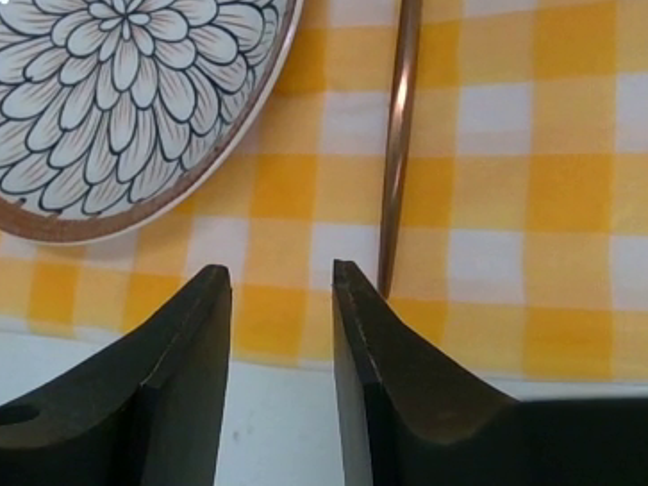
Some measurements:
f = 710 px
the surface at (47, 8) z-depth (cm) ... 32.2
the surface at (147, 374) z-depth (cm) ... 8.8
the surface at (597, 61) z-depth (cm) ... 22.1
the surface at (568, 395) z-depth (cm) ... 23.0
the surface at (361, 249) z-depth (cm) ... 25.3
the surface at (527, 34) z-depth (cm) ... 23.3
